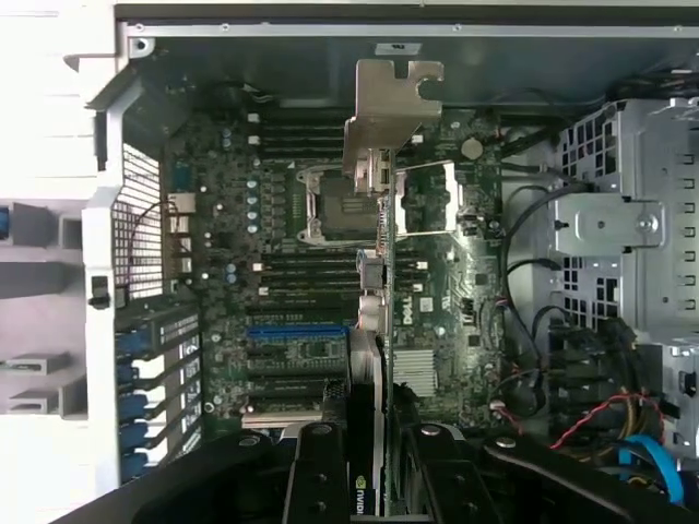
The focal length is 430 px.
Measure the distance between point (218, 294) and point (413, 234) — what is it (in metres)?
0.187

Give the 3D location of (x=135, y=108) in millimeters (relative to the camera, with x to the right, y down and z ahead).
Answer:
(-138, -103, 276)

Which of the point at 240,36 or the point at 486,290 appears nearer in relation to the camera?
the point at 240,36

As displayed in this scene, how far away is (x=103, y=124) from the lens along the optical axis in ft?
0.863

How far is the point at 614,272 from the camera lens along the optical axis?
34.1cm

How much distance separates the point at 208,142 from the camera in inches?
15.63

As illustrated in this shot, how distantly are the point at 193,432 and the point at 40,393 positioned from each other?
6.30 inches

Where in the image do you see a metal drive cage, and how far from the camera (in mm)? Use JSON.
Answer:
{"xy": [623, 218], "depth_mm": 328}

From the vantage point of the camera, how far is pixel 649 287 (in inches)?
13.07

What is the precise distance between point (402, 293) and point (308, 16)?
24.2cm

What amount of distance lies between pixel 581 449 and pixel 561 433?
1.9cm

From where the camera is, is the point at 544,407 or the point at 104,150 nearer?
the point at 104,150

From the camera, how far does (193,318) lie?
1.242ft

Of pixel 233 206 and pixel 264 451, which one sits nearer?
pixel 264 451

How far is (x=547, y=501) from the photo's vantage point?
0.287 feet

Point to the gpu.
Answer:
(379, 288)

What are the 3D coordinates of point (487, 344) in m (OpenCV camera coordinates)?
(0.133, 0.074, 0.409)

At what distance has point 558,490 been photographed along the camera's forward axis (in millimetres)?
85

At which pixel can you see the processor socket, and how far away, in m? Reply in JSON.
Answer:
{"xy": [329, 201], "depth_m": 0.400}

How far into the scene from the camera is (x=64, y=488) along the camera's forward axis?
1.382 ft
